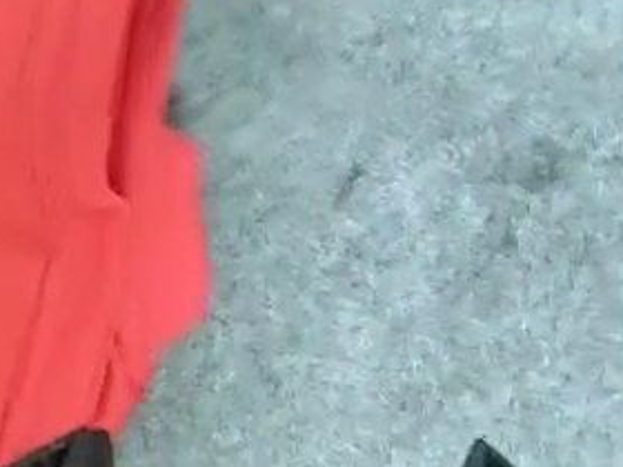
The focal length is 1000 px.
The z-distance from the camera to the surface at (483,285) is 25 cm.
Depth comparison of the surface at (586,47) and the surface at (123,170): the farther is the surface at (586,47).
Seen from the camera, the surface at (472,230) lies at a depth of 25 cm.
When the surface at (426,307) and the surface at (165,38) are compared by distance to the camera, the closer is the surface at (165,38).
The surface at (610,174) is at a depth of 26 cm.
From the surface at (165,38) to the surface at (472,230) it is 9 cm.
